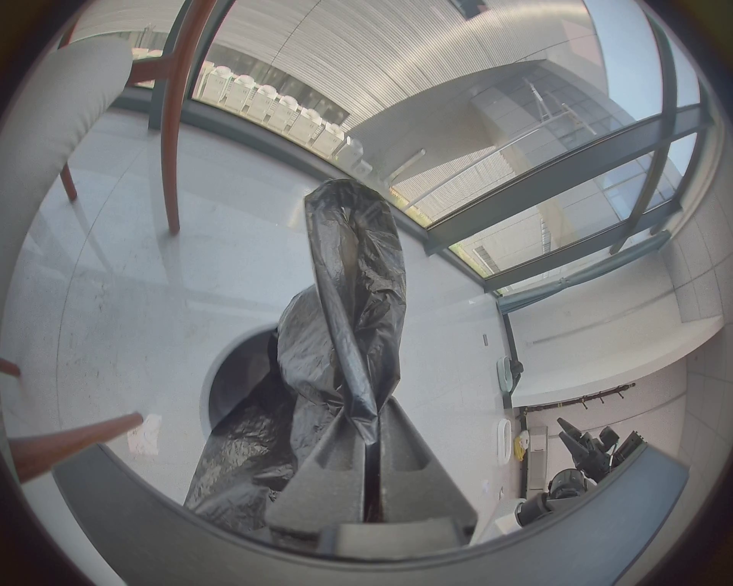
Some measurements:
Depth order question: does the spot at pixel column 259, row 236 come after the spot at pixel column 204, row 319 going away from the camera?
Yes.
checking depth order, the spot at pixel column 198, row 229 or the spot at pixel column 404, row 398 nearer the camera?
The spot at pixel column 198, row 229.
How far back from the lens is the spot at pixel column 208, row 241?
42.3 centimetres.
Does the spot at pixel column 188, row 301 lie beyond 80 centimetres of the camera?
No.
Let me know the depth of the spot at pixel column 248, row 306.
45.6 centimetres.
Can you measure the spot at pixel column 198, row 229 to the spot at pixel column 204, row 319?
23.9 centimetres.
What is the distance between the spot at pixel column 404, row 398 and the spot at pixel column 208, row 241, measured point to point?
86.1 centimetres.
